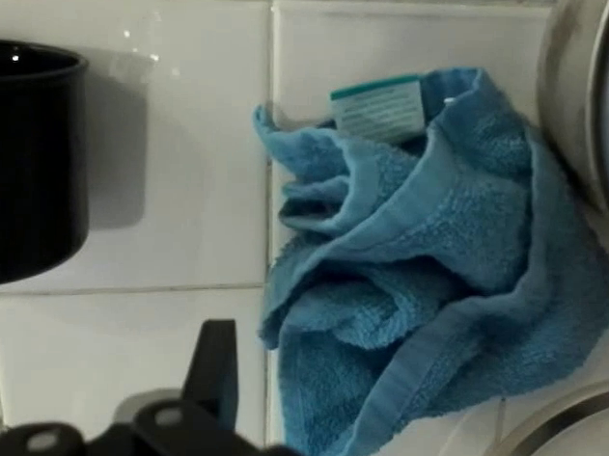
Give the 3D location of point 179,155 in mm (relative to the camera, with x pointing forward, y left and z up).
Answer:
(266, 47, 27)

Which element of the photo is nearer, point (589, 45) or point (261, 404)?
point (589, 45)

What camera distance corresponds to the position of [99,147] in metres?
0.260

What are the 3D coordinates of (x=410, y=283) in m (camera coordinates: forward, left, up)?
(0.251, -0.038, -0.020)

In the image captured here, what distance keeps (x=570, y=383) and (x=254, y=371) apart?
0.142 meters

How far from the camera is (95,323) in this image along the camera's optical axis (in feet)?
0.926

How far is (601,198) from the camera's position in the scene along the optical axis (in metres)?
0.235

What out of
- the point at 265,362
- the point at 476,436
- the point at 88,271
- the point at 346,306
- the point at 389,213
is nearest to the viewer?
the point at 389,213

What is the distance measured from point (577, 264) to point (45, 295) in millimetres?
202

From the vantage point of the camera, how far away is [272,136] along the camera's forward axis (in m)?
0.239

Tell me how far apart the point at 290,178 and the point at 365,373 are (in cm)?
9.1

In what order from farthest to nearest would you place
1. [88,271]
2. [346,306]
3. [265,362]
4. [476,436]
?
1. [476,436]
2. [265,362]
3. [88,271]
4. [346,306]

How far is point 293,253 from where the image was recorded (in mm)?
254

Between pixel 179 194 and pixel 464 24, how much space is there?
0.125 metres

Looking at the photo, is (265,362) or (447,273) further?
(265,362)

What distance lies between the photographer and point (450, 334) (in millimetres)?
264

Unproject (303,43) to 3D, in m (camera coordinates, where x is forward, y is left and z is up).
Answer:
(0.261, 0.000, 0.067)

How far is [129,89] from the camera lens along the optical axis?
0.255m

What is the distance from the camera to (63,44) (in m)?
0.247

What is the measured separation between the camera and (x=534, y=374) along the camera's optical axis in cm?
27.8

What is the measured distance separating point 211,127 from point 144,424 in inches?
6.62

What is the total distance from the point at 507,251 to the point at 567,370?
74 mm

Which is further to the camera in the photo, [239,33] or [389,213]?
[239,33]
